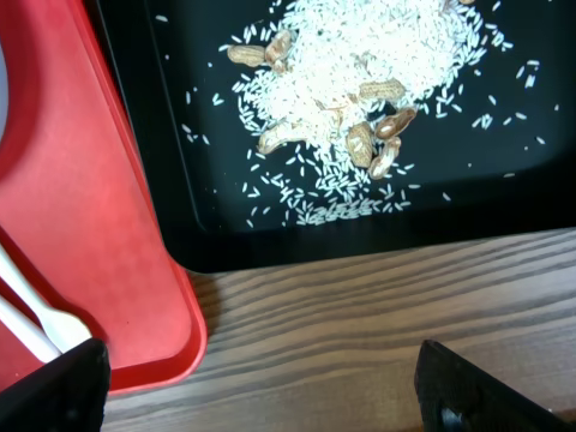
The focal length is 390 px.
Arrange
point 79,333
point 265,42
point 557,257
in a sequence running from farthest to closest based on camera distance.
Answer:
point 79,333
point 557,257
point 265,42

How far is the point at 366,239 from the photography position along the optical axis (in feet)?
0.79

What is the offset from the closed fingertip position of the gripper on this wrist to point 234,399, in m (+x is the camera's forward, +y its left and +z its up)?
(0.209, 0.035, -0.109)

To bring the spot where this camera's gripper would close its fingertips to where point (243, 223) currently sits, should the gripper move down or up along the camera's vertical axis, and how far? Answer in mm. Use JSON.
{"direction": "up", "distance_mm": 29}

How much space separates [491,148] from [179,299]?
0.739ft

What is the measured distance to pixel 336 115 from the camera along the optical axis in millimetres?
230

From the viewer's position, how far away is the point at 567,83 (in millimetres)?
223

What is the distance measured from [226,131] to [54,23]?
4.86 inches

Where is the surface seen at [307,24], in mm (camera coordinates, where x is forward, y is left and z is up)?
(218, -11, 107)

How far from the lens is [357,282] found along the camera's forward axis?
0.27 metres

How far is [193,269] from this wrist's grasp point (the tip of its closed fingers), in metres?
0.14

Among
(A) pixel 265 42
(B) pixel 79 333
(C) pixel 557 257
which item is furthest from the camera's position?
(B) pixel 79 333

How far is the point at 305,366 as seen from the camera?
0.951 ft

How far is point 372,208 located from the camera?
0.817 ft

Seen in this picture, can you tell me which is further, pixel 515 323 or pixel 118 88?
pixel 515 323

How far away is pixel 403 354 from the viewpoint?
0.28 meters

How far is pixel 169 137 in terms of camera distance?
0.774 feet

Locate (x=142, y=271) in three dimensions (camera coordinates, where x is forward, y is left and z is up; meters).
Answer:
(0.272, 0.104, -0.040)

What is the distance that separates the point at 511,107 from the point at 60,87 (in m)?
0.27

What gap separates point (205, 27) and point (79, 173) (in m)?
0.13

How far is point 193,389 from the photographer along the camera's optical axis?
0.30 m

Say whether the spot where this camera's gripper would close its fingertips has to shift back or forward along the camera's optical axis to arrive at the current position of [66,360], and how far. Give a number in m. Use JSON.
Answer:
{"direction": "back", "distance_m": 0.020}

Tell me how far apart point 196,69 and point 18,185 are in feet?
0.50

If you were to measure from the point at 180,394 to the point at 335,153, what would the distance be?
224 millimetres

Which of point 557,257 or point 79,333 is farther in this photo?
point 79,333

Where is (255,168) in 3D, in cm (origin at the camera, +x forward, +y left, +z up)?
(24.5, 2.1, 3.0)

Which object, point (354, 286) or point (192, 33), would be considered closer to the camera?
point (192, 33)
